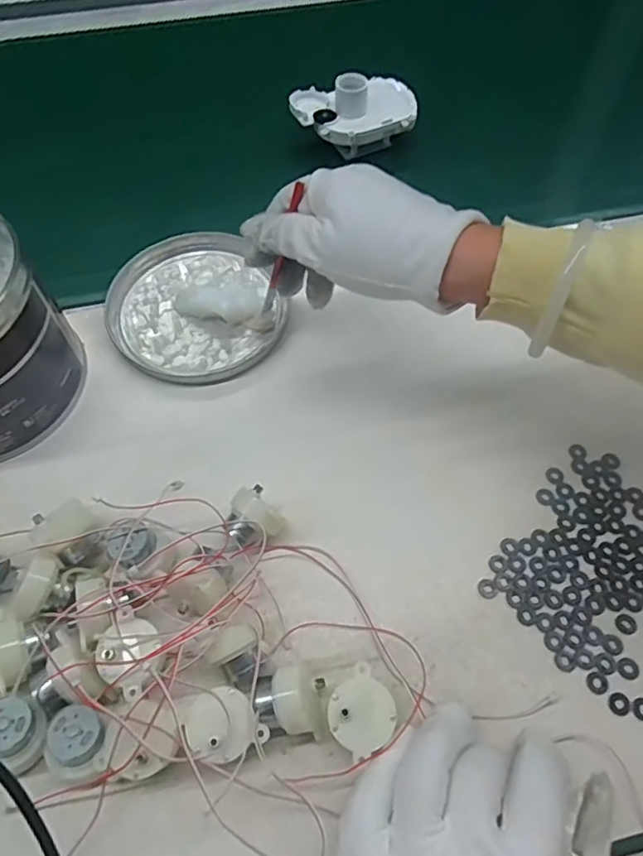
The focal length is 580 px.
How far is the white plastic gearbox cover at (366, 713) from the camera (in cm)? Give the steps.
Edges: (339, 683), (387, 745)
Physical span ≈ 3.7 cm
Span in pixels = sqrt((387 - 339)^2 + (745 - 683)^2) = 78 px
Depth = focal length * physical span / span in pixels = 580 * 3.7 / 78 = 27.5 cm
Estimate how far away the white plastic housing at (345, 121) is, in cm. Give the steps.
Edges: (289, 111), (417, 111)
Physical span ≈ 11.2 cm
Span in pixels = 417 - 289 = 128 px
Depth = focal length * physical span / span in pixels = 580 * 11.2 / 128 = 50.8 cm
